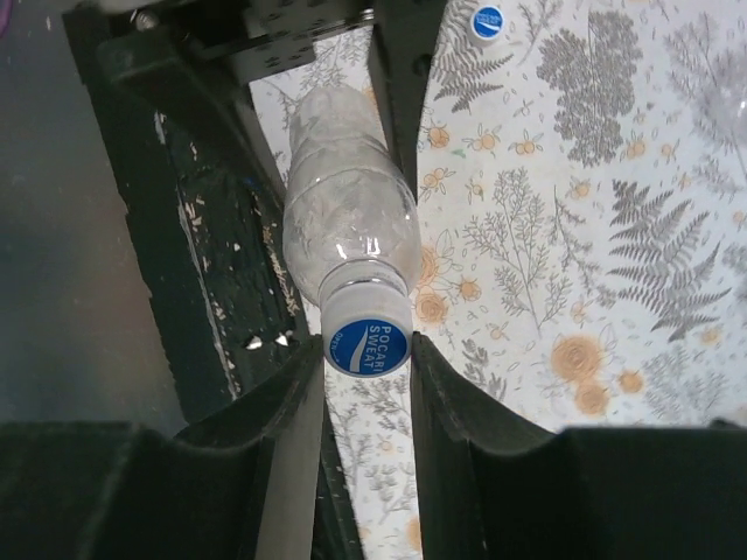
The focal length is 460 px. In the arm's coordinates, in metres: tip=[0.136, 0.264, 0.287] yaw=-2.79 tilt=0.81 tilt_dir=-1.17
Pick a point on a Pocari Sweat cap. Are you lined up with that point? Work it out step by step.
Pocari Sweat cap: pixel (368, 345)
Spot straight below the gripper: (369, 344)
Gap right in the image ≈ -0.001 m
Gap up in the image ≈ 0.000 m
Image right, in the arm's axes = (cos(yaw), sin(yaw)) = (cos(-2.79), sin(-2.79)) = (-0.939, -0.344)
Image up, in the arm's axes = (-sin(yaw), cos(yaw)) = (0.344, -0.939)
Move = gap right · image right + gap up · image up = -0.001 · (-0.939, -0.344) + 0.000 · (0.344, -0.939) = (0.001, 0.000) m
Target = tip + move = (0.136, 0.264) + (0.001, 0.000) = (0.137, 0.264) m
Length of the move = √(0.001² + 0.000²) = 0.001 m
Lined up (within 0.02 m)? 0.001 < 0.02, so yes
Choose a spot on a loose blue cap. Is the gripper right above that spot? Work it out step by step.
Loose blue cap: pixel (489, 21)
Spot straight below the gripper: (369, 344)
Gap right in the image ≈ 0.084 m
Gap up in the image ≈ 0.226 m
Image right, in the arm's axes = (cos(yaw), sin(yaw)) = (cos(-2.79), sin(-2.79)) = (-0.939, -0.344)
Image up, in the arm's axes = (-sin(yaw), cos(yaw)) = (0.344, -0.939)
Move = gap right · image right + gap up · image up = 0.084 · (-0.939, -0.344) + 0.226 · (0.344, -0.939) = (-0.001, -0.241) m
Target = tip + move = (0.136, 0.264) + (-0.001, -0.241) = (0.135, 0.023) m
Length of the move = √((-0.001)² + (-0.241)²) = 0.241 m
Lined up (within 0.02 m)? 0.241 ≥ 0.02, so no
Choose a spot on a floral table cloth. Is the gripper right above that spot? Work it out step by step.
Floral table cloth: pixel (607, 233)
Spot straight below the gripper: (369, 344)
Gap right in the image ≈ 0.195 m
Gap up in the image ≈ 0.049 m
Image right, in the arm's axes = (cos(yaw), sin(yaw)) = (cos(-2.79), sin(-2.79)) = (-0.939, -0.344)
Image up, in the arm's axes = (-sin(yaw), cos(yaw)) = (0.344, -0.939)
Move = gap right · image right + gap up · image up = 0.195 · (-0.939, -0.344) + 0.049 · (0.344, -0.939) = (-0.166, -0.113) m
Target = tip + move = (0.136, 0.264) + (-0.166, -0.113) = (-0.030, 0.151) m
Length of the move = √((-0.166)² + (-0.113)²) = 0.201 m
Lined up (within 0.02 m)? 0.201 ≥ 0.02, so no
